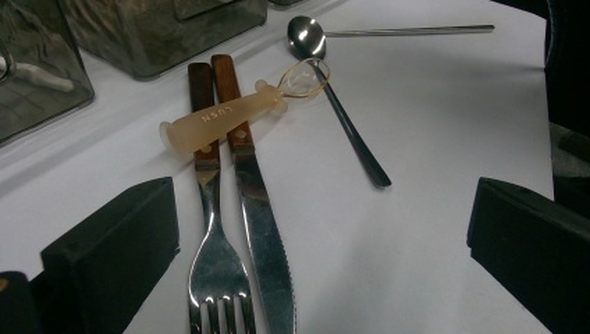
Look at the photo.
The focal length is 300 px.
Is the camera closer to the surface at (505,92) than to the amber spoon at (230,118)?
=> no
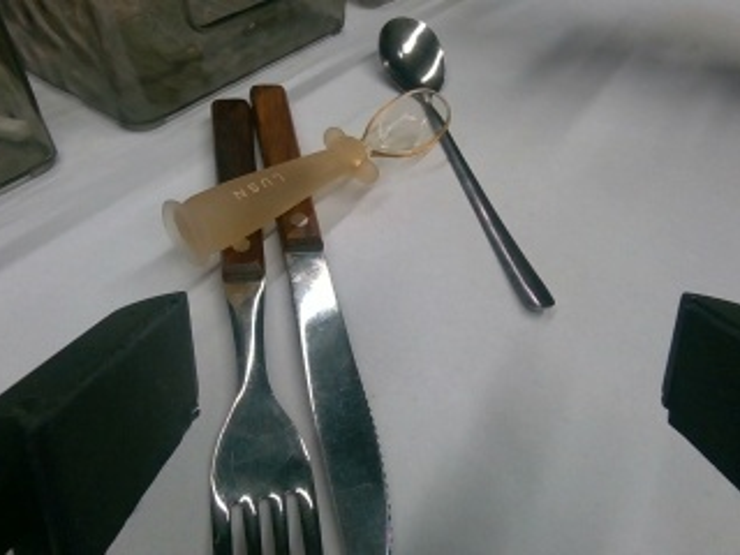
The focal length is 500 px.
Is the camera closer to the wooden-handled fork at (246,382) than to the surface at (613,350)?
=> yes
